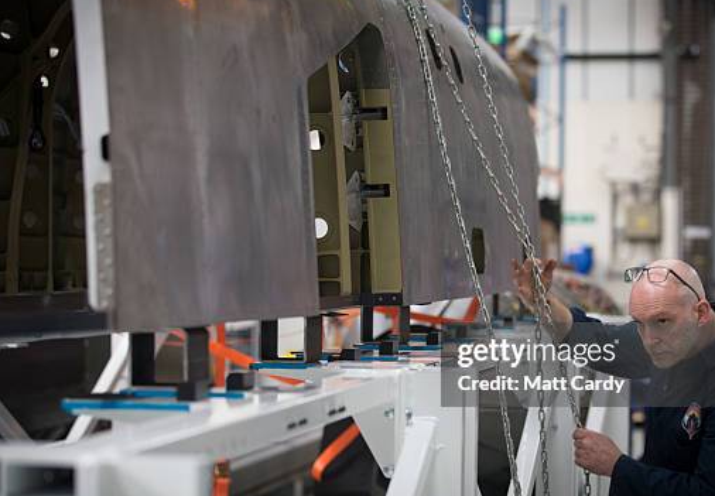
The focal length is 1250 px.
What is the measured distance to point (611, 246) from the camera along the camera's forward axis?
2005cm

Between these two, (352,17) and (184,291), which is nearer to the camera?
(184,291)

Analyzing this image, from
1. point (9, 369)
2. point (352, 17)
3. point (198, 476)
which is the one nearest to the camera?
point (198, 476)

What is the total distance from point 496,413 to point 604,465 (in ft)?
6.69

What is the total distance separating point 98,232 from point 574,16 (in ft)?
62.5

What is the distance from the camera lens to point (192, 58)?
3.09 meters

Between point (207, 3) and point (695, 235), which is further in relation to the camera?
point (695, 235)

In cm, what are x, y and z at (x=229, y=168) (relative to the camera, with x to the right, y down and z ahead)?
(-33, -20, 321)

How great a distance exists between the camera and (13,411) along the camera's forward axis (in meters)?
8.07

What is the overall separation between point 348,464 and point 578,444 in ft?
9.04

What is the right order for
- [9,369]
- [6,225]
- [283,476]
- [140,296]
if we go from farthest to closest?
[283,476] > [9,369] > [6,225] > [140,296]

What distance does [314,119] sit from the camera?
4.57 m

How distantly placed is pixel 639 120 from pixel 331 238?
16.7 m

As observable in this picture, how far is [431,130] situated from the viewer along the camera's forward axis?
5.20 m

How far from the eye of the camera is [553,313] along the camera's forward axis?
532 cm

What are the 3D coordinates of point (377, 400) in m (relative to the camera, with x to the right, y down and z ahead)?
(0.06, 0.47, 3.79)

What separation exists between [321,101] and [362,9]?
362 mm

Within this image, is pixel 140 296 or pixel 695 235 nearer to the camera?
pixel 140 296

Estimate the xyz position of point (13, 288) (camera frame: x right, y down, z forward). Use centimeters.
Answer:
(-149, 18, 538)

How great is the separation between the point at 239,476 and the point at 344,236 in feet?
18.9

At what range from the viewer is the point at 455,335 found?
5638 mm

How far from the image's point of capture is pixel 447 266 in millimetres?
5334

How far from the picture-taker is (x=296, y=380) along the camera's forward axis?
14.7 ft
